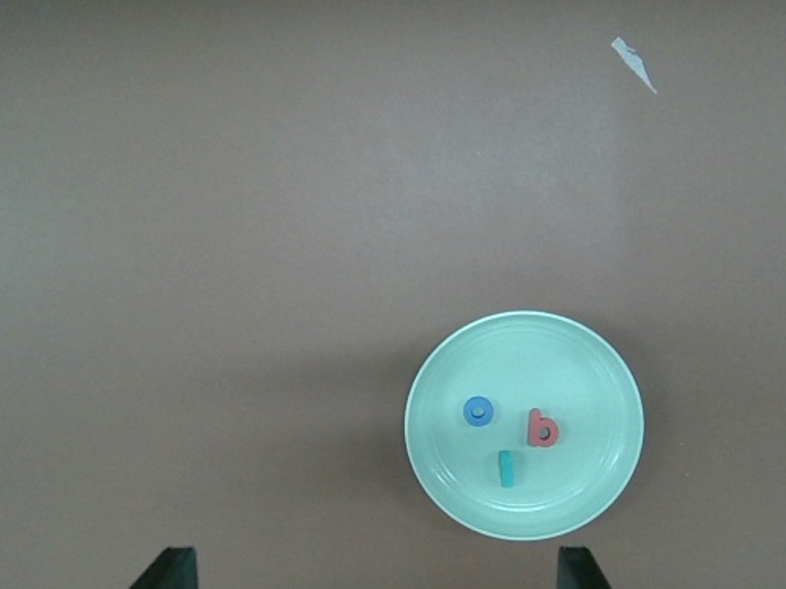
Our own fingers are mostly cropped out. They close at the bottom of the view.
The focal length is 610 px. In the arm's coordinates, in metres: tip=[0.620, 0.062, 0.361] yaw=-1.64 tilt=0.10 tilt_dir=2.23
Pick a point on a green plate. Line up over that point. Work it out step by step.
Green plate: pixel (526, 361)
Where the gripper would land: (437, 335)
Error right in the picture: about 0.075 m
Error up in the picture: about -0.021 m
Picture right, in the arm's axes = (cos(yaw), sin(yaw)) = (cos(-1.64), sin(-1.64)) = (-0.069, -0.998)
Picture up, in the arm's axes = (-sin(yaw), cos(yaw)) = (0.998, -0.069)
Move = error right * picture right + error up * picture up = 0.075 * (-0.069, -0.998) + (-0.021) * (0.998, -0.069) = (-0.026, -0.073) m
Target = tip + move = (0.620, 0.062) + (-0.026, -0.073) = (0.594, -0.011) m
Length of the move = sqrt((-0.026)^2 + (-0.073)^2) = 0.077 m
Lined up to begin with (within 0.02 m)? 0.077 >= 0.02, so no
